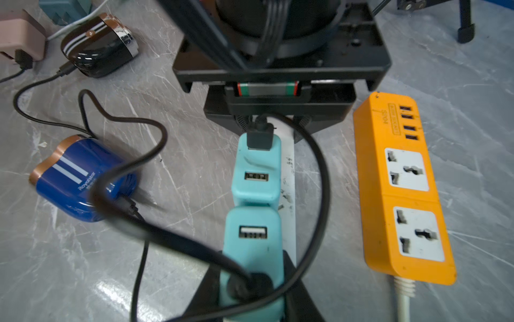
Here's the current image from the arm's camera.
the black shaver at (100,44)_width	7 cm
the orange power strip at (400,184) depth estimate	15 cm
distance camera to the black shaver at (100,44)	20 cm
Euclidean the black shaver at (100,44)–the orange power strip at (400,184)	33 cm
